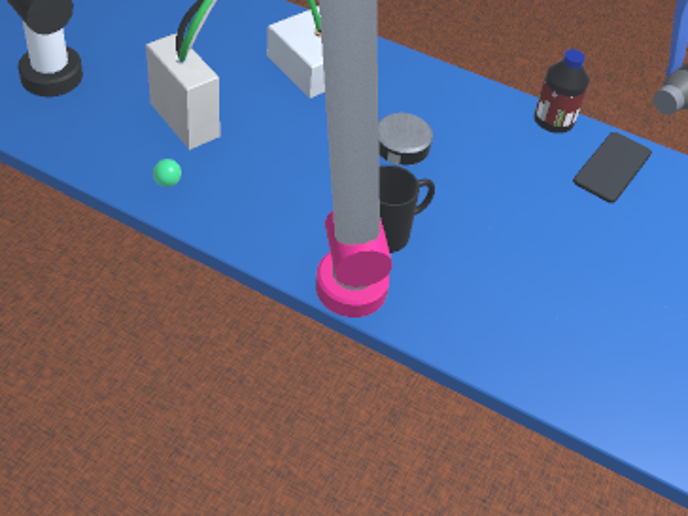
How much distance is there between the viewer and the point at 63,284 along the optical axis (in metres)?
2.073

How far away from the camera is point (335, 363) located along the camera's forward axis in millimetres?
2013

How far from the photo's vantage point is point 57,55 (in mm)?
1403

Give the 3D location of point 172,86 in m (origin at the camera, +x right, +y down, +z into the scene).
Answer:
(-0.245, -0.247, 1.333)

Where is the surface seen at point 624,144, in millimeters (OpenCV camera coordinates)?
(429, -176, 1466)

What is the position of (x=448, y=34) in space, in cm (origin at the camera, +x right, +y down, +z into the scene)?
(30.7, -65.2, 273.4)

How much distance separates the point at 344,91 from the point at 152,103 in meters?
0.578

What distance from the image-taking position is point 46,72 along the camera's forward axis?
1418 millimetres

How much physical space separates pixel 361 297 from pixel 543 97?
475 mm

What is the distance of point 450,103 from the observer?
1505mm

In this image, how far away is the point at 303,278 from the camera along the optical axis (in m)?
1.264

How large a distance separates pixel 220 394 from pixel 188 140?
72.0cm

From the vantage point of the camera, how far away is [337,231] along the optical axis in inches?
45.05

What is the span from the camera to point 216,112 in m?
1.368

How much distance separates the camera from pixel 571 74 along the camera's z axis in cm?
140.4
